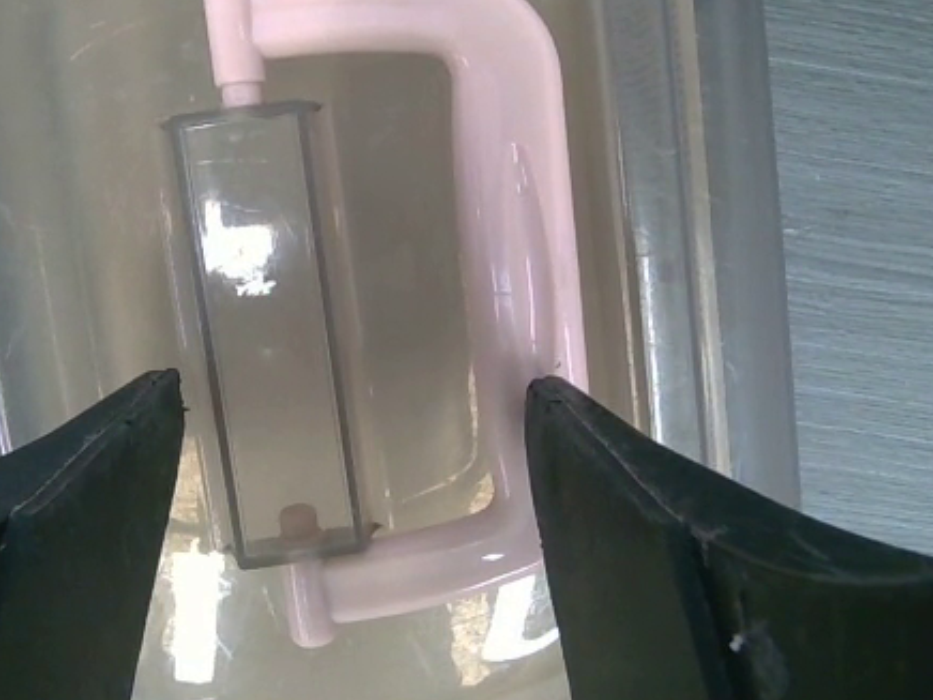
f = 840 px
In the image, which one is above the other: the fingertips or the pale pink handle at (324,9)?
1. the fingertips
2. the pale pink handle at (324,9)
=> 2. the pale pink handle at (324,9)
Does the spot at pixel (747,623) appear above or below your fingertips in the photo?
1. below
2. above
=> 1. below
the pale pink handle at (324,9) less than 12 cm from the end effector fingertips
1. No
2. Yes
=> 2. Yes
